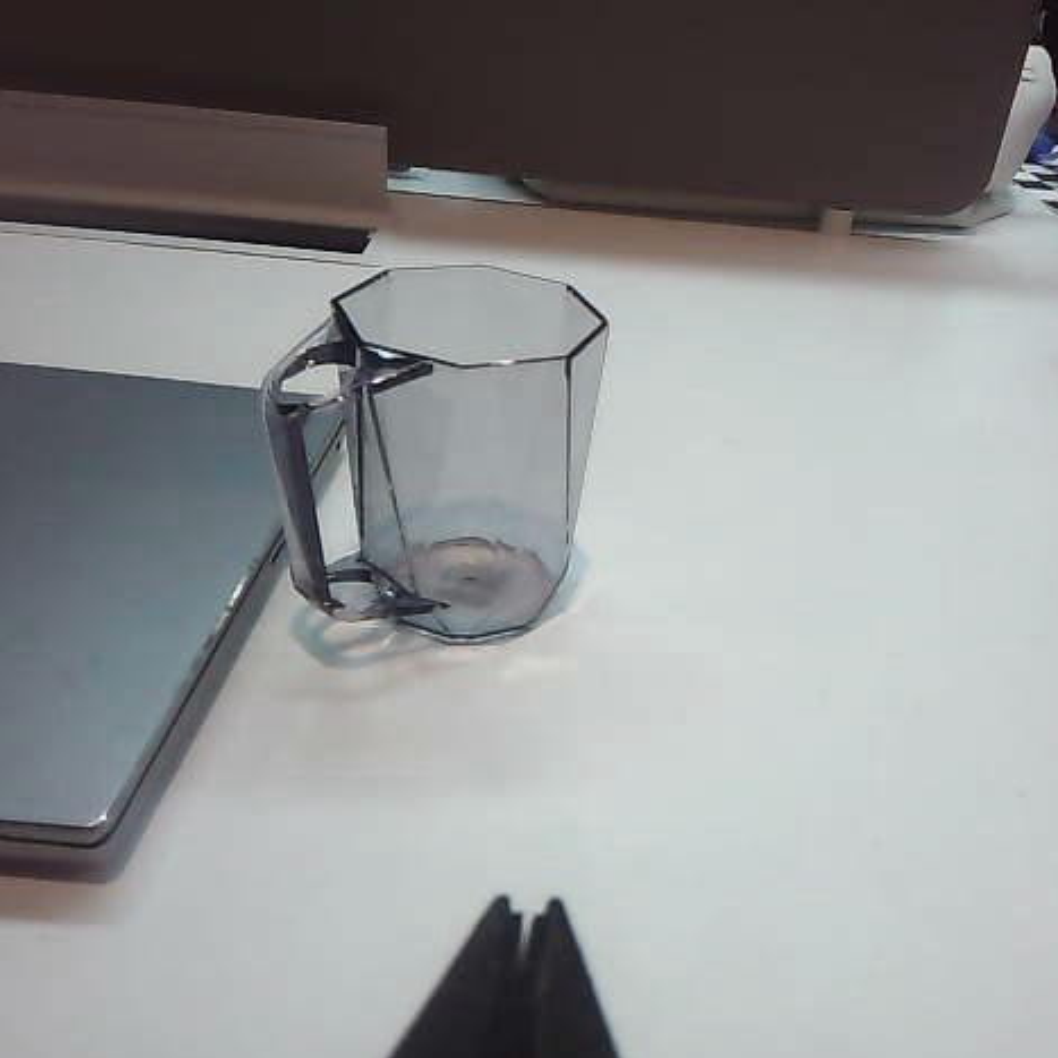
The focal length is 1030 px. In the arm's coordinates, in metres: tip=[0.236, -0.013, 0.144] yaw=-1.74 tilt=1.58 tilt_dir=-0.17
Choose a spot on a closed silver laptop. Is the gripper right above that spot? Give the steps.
Closed silver laptop: at (48, 590)
Going straight down, the gripper lands: below the image
Error right in the image ≈ -0.156 m
Error up in the image ≈ 0.187 m
Image right, in the arm's axes = (cos(yaw), sin(yaw)) = (cos(-1.74), sin(-1.74)) = (-0.168, -0.986)
Image up, in the arm's axes = (-sin(yaw), cos(yaw)) = (0.986, -0.168)
Move = error right * image right + error up * image up = -0.156 * (-0.168, -0.986) + 0.187 * (0.986, -0.168) = (0.211, 0.122) m
Goal = tip + move = (0.236, -0.013) + (0.211, 0.122) = (0.447, 0.109) m
Distance to move = sqrt(0.211^2 + 0.122^2) = 0.244 m
Lined up (within 0.02 m)? 0.244 >= 0.02, so no
